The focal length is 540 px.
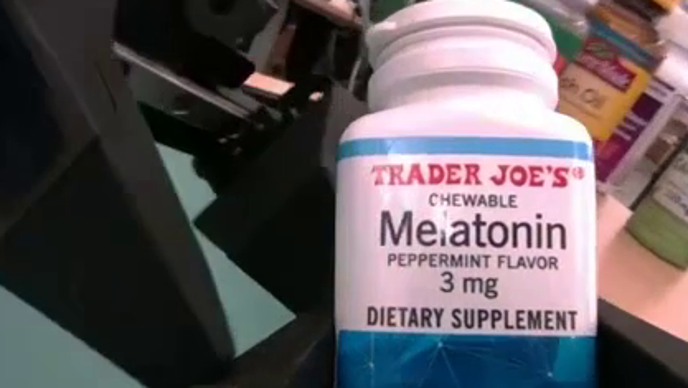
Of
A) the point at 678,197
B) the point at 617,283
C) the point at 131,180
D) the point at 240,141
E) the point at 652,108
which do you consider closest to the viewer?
the point at 131,180

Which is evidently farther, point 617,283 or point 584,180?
point 617,283

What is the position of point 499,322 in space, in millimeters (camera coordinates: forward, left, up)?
(85, -26, -21)

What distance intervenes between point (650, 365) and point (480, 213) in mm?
35

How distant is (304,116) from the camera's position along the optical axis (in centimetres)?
15.9

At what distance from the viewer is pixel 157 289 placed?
78mm

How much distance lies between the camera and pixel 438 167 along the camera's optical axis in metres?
0.09

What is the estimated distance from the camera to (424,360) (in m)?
0.09

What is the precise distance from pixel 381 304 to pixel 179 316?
0.104 ft

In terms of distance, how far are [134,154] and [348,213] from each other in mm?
35

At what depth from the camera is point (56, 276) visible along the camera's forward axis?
0.08 metres

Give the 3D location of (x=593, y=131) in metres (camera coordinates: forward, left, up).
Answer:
(0.318, -0.154, 0.039)

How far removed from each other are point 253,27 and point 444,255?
0.09 m

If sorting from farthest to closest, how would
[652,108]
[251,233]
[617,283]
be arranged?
1. [652,108]
2. [617,283]
3. [251,233]

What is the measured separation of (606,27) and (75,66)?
29.6cm

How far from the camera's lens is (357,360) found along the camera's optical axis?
0.09 m

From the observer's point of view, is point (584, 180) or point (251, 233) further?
point (251, 233)

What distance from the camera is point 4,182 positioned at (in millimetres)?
86

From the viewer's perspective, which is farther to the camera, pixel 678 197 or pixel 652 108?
pixel 652 108

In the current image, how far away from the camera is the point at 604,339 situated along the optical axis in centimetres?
8.5

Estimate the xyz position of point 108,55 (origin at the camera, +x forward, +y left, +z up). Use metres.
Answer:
(0.083, 0.034, 0.020)

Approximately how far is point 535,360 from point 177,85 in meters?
0.11

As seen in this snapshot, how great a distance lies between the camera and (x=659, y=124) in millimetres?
359
